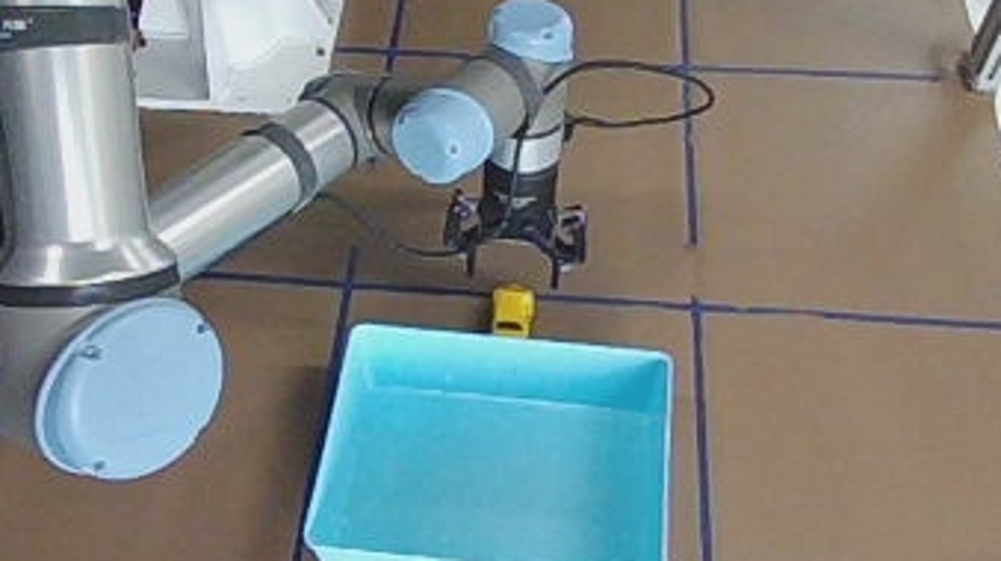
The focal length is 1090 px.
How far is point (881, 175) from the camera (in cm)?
135.2
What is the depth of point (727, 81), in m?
1.45
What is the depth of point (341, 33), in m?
1.50
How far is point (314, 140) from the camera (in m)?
0.94
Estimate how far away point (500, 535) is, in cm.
106.7
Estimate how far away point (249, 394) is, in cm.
116.7
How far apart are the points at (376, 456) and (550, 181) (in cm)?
33.2
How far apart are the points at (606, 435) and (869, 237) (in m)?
0.43
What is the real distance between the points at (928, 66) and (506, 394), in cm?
77.0
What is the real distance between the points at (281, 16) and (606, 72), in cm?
43.7
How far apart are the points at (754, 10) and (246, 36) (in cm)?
70.2
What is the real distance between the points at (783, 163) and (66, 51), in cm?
96.4
